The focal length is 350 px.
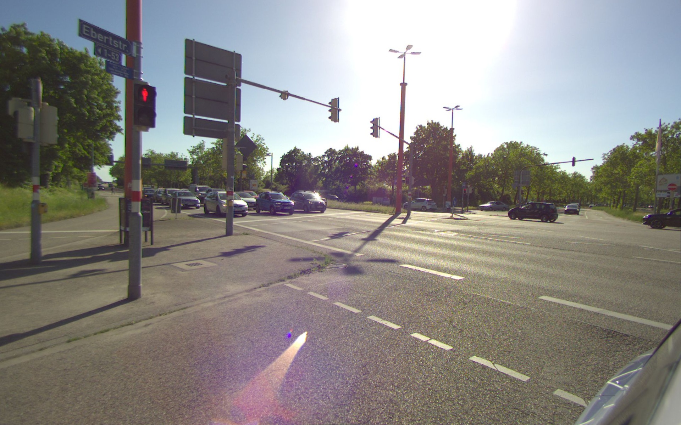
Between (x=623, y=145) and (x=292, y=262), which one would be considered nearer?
(x=292, y=262)

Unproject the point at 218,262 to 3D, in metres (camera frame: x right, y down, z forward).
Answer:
(-2.50, 1.12, 7.50)

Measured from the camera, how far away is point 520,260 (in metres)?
8.86

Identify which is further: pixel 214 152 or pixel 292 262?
pixel 214 152

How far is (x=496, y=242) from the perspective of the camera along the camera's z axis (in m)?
12.3

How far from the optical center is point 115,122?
31.9m

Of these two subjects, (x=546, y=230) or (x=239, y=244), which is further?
(x=546, y=230)

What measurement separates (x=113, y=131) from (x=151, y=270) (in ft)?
97.0

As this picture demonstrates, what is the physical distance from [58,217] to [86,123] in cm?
1450

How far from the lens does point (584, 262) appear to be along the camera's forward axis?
8.60 metres

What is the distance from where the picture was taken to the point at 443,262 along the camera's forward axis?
27.3 ft

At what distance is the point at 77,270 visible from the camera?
21.3 feet

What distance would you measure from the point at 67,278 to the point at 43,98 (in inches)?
143

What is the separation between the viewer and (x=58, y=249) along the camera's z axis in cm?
853

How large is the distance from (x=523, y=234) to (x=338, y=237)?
788 centimetres

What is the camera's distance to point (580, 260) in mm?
8883

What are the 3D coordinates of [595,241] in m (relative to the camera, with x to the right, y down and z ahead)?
(9.59, 1.17, 12.99)

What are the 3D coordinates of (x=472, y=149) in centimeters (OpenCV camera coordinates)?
(2783, -1151, 7162)

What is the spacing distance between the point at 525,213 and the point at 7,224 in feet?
102

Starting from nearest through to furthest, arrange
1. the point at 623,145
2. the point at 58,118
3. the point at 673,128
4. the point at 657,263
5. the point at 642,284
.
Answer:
the point at 642,284 → the point at 58,118 → the point at 657,263 → the point at 673,128 → the point at 623,145

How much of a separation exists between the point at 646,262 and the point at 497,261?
12.8 ft

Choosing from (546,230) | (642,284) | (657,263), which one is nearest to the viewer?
(642,284)

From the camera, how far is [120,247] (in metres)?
9.10
